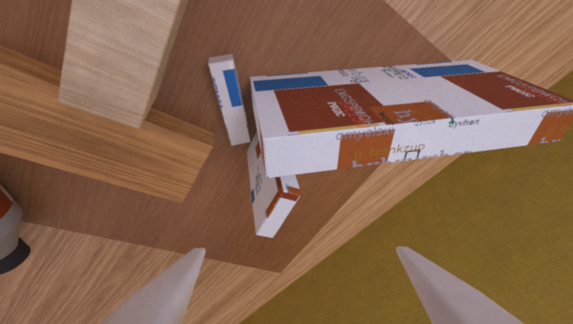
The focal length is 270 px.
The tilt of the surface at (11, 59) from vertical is 0 deg.
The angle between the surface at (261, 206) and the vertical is 0 deg.
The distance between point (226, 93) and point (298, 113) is 68 mm.
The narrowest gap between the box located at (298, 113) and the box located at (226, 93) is 7 mm.
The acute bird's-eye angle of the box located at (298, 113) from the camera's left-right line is 1 deg.
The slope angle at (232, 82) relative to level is 1 deg.
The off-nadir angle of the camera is 37 deg.
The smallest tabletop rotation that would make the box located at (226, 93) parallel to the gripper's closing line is 83 deg.
